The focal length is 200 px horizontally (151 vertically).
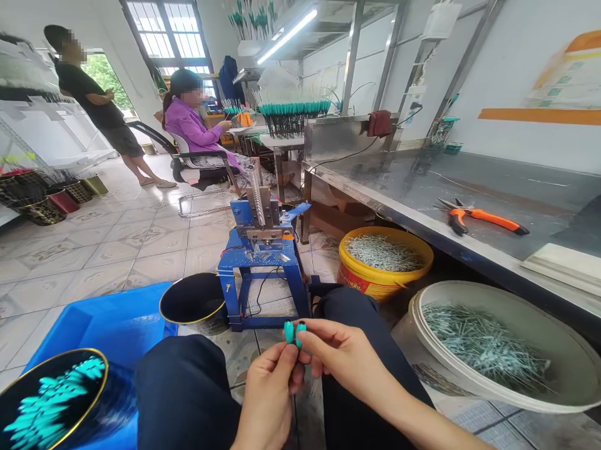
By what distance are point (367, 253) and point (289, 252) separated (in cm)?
34.6

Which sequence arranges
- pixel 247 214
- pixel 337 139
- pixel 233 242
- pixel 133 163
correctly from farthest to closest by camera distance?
1. pixel 133 163
2. pixel 337 139
3. pixel 233 242
4. pixel 247 214

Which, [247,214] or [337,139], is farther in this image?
[337,139]

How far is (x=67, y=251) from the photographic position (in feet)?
4.384

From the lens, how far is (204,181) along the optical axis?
1567 millimetres

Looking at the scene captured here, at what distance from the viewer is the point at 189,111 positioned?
1.190m

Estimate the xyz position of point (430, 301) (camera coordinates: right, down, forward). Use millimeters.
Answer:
(455, 360, 767)

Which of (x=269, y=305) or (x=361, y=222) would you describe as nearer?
(x=269, y=305)

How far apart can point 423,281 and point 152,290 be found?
117.7 cm

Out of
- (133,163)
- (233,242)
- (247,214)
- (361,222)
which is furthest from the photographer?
(133,163)

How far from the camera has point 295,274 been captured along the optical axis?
55.1cm

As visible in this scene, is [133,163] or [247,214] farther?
[133,163]

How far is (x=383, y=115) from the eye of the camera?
818 millimetres

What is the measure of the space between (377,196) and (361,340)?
0.441m

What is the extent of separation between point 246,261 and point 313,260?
690 mm

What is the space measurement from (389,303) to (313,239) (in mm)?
608

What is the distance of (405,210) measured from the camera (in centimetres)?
47.4

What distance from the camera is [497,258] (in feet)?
1.135

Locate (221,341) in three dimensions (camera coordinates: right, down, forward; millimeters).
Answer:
(-318, 619, 773)

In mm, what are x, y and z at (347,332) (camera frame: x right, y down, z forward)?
(54, 166, 241)

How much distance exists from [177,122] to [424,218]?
154.4 cm

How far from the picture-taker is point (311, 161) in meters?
0.865

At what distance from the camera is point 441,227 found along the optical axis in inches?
16.50
